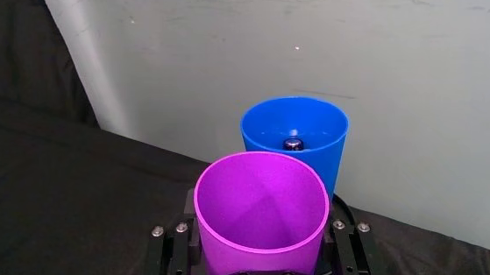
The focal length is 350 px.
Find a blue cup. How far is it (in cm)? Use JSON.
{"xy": [308, 120], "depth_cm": 24.4}
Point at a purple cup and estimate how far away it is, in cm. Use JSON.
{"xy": [261, 201], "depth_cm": 14.8}
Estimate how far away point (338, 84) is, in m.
0.630
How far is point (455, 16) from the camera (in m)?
0.488
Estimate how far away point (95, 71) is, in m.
0.967
